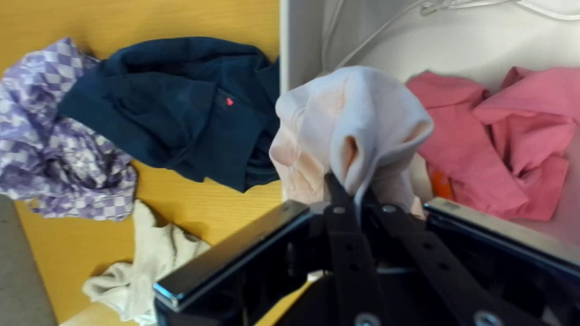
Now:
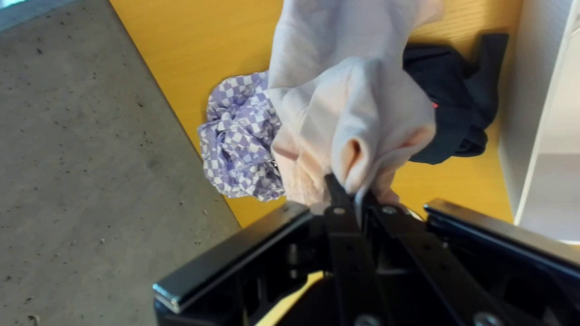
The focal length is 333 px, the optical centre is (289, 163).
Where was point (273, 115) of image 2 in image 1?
[54, 81]
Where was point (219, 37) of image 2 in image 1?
[36, 0]
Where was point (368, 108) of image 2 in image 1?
moved
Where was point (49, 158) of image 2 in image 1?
out of view
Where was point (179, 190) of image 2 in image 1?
out of view
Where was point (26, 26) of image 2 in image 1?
out of view
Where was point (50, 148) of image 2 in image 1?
out of view
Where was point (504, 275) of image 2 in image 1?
on the gripper
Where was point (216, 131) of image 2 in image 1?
out of view
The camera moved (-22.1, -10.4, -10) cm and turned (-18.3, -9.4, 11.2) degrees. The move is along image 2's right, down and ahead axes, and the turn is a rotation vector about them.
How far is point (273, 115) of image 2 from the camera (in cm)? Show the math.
Same point in image 1: (54, 81)
Lens distortion: small
With the camera's turn undone = (54, 81) rotated by (18.3, 9.4, -11.2) degrees = (86, 16)
Disparity in x = 86 - 273 = -187 px
Pixels from centre = 86 - 289 = -203 px
Depth = (focal length * move right - pixels from centre * move ahead) / disparity = (333 * (-22.1) - (-203) * (-10)) / (-187) = (-7359.3 - 2030) / (-187) = -9389.3 / (-187) = 50.2 cm
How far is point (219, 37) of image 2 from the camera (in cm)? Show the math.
Same point in image 1: (36, 0)
Lens distortion: small
With the camera's turn undone = (36, 0) rotated by (18.3, 9.4, -11.2) degrees = (36, -71)
Disparity in x = 36 - 219 = -183 px
Pixels from centre = 36 - 289 = -253 px
Depth = (focal length * move right - pixels from centre * move ahead) / disparity = (333 * (-22.1) - (-253) * (-10)) / (-183) = (-7359.3 - 2530) / (-183) = -9889.3 / (-183) = 54.0 cm
